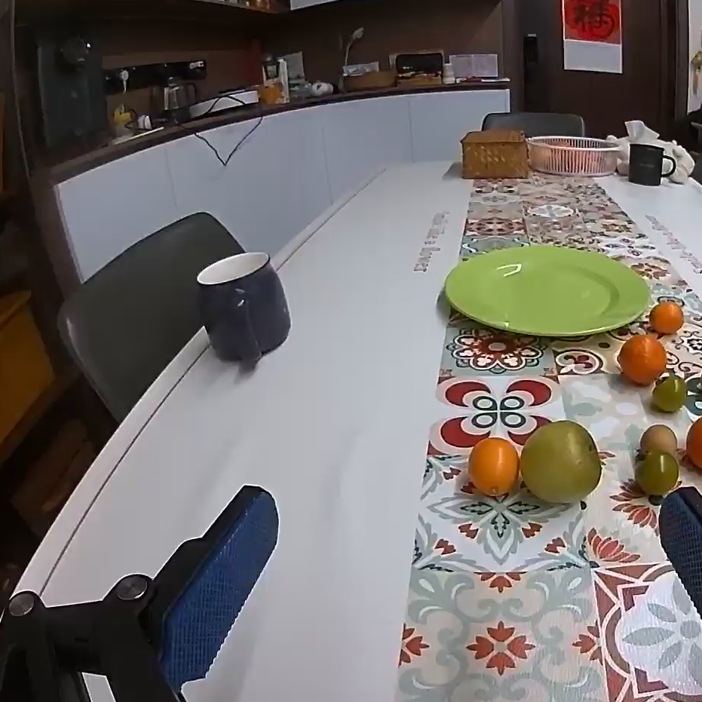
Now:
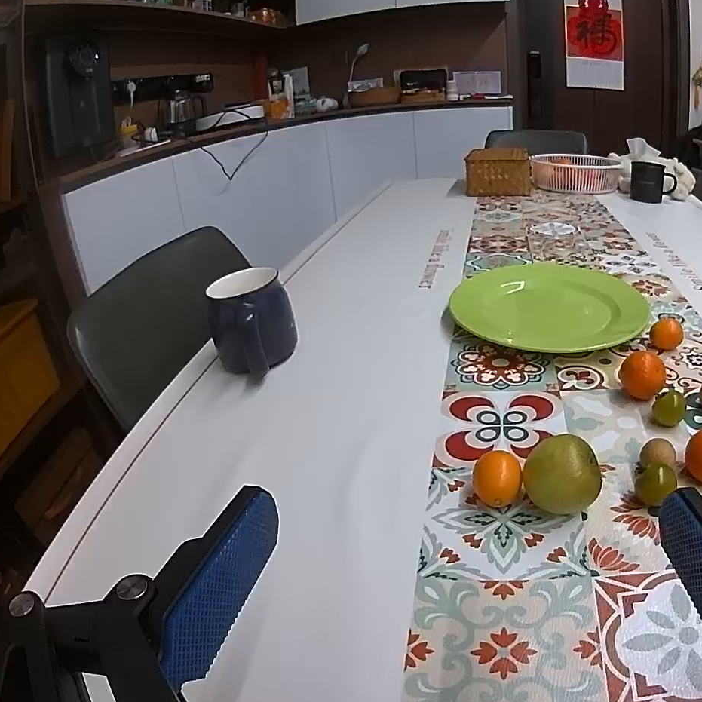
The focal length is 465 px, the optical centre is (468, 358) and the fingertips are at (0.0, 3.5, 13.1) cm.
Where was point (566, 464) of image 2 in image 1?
[565, 452]
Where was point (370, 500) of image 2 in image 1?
[363, 489]
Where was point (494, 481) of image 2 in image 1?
[490, 469]
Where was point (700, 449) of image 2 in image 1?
out of view
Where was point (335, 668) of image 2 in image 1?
[327, 664]
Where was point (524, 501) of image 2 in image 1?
[521, 490]
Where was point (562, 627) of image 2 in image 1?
[560, 621]
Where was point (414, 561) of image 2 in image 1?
[409, 552]
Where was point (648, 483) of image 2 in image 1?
[649, 471]
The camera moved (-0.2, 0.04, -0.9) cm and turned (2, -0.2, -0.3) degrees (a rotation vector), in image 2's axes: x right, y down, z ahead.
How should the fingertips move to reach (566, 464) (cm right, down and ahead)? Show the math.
Match in image 1: (565, 452)
Lens distortion: small
Without the rotation = (565, 452) rotated by (-2, 0.2, 0.3) degrees = (567, 470)
Parallax in y = 470 − 464 = 6 px, too small to triangulate
Depth by eye ≈ 25.8 cm
Right of the camera ≈ 5.6 cm
Down from the camera ≈ 6.1 cm
Offset = (right, down, depth) − fingertips = (5.6, 6.1, 25.8) − (0.0, 3.5, 13.1) = (5.6, 2.6, 12.7) cm
Between the fingers? no
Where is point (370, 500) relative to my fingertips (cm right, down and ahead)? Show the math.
Match in image 1: (363, 489)
Lens distortion: small
Without the rotation = (363, 489) rotated by (-2, 0.2, 0.3) degrees = (363, 506)
Parallax in x = 363 − 370 = -7 px, too small to triangulate
Depth by eye ≈ 29.3 cm
Right of the camera ≈ -6.5 cm
Down from the camera ≈ 9.4 cm
Offset = (right, down, depth) − fingertips = (-6.5, 9.4, 29.3) − (0.0, 3.5, 13.1) = (-6.5, 5.9, 16.2) cm
Between the fingers? no
